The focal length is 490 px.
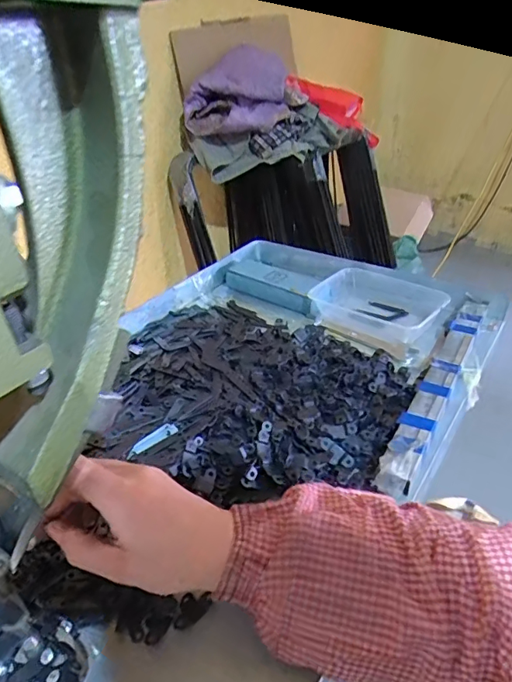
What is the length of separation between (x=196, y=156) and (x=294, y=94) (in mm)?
330

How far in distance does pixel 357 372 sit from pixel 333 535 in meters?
0.26

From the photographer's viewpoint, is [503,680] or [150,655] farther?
[150,655]

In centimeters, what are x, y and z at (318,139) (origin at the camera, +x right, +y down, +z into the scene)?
(18.9, -61.0, 149.2)

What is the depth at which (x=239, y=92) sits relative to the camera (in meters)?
1.37

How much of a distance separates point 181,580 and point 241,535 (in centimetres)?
4.6

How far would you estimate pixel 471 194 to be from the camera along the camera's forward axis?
2605 mm

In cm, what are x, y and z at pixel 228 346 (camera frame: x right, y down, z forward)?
(-3.4, 0.7, 61.1)

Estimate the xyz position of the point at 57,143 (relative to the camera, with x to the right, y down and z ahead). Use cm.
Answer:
(-8.7, -8.7, 21.7)

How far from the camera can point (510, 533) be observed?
32.5cm

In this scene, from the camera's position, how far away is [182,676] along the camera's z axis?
0.32 metres

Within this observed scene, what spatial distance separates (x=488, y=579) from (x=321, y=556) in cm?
9.9

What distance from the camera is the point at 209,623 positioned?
339mm

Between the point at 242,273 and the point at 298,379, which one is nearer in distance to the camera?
the point at 298,379

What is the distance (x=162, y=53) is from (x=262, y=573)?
57.80 inches

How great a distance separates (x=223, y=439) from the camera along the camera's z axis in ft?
1.52

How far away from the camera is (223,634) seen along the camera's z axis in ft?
1.09

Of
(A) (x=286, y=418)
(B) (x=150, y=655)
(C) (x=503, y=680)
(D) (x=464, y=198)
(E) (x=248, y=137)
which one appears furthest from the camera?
(D) (x=464, y=198)

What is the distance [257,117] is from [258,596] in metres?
1.33

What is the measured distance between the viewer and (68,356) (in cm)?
23.0

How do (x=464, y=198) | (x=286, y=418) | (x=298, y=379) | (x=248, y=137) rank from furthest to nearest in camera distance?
(x=464, y=198)
(x=248, y=137)
(x=298, y=379)
(x=286, y=418)

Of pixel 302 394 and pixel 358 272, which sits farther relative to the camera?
pixel 358 272

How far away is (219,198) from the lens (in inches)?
69.47
